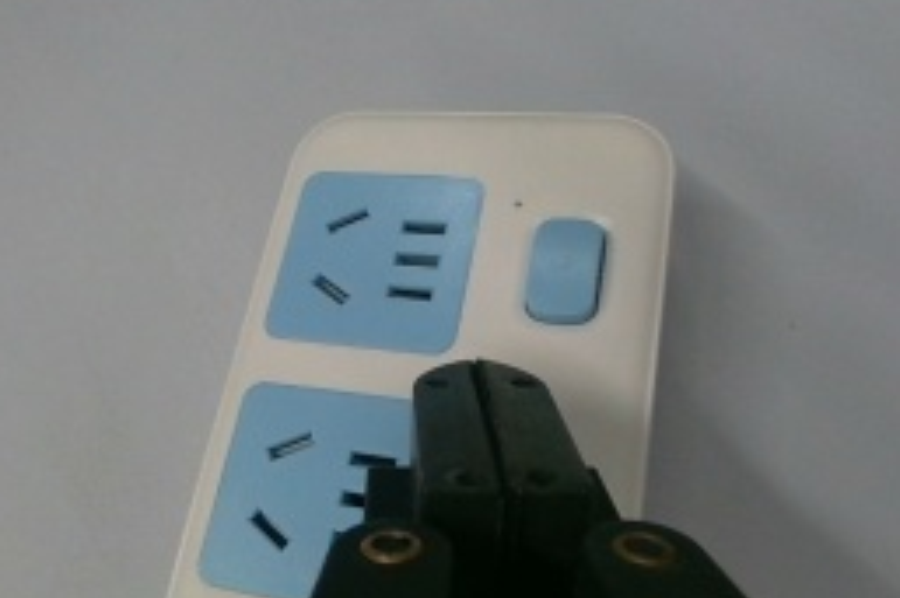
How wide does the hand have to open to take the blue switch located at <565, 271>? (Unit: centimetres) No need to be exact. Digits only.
1
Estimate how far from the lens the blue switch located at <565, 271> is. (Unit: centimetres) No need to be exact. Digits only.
12
